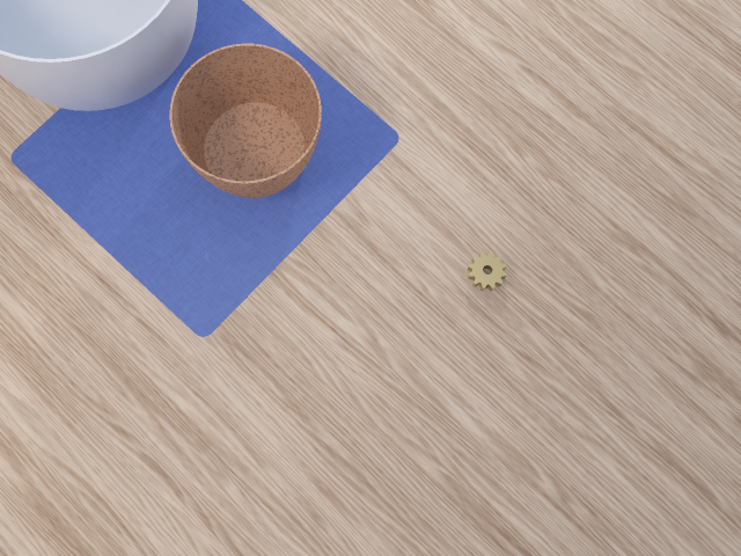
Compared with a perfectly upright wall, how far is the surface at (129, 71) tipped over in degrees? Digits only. 3
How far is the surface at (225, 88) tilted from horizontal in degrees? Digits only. 76
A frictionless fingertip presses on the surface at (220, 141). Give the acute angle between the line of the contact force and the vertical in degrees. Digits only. 0
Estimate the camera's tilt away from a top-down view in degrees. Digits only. 15
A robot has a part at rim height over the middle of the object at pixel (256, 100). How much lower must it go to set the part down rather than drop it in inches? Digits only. 4
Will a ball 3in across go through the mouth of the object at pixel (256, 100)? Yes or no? yes
